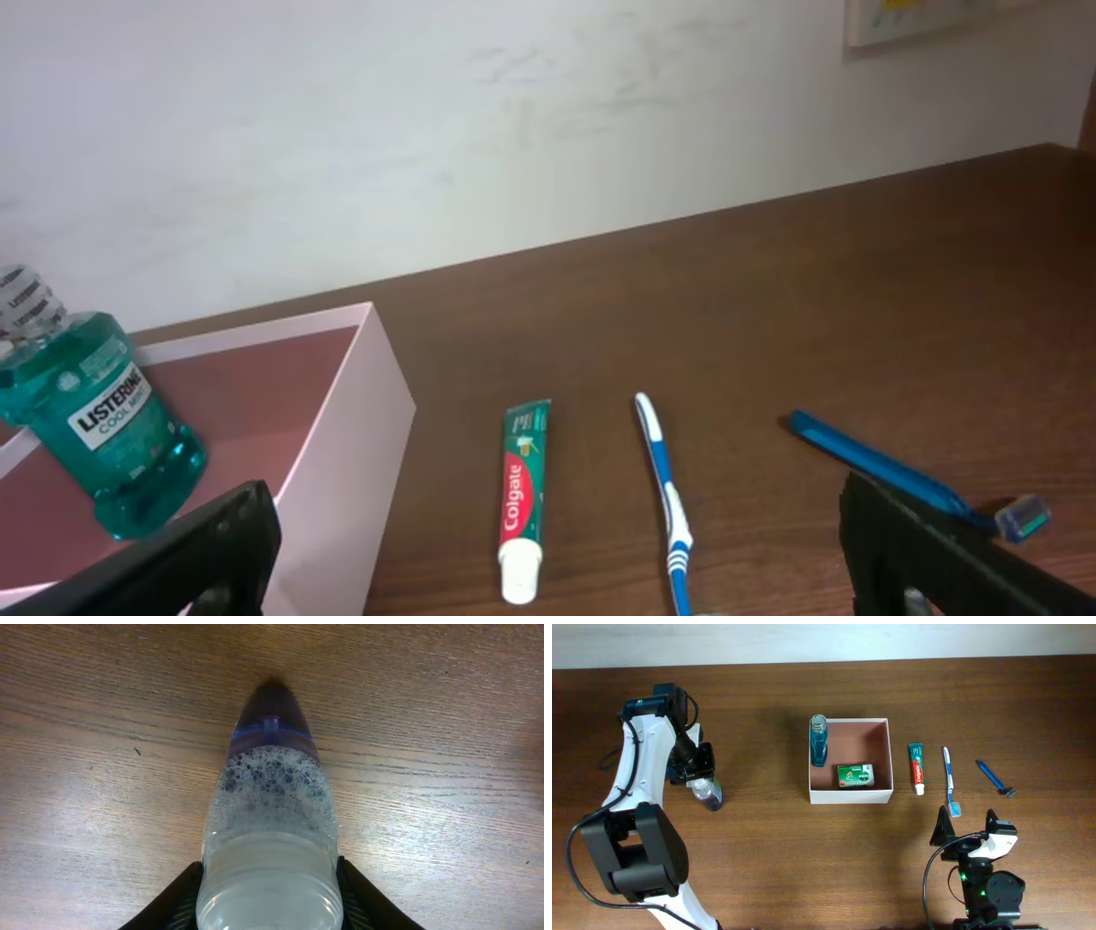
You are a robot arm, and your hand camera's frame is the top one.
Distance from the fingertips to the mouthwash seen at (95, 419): 343 mm.
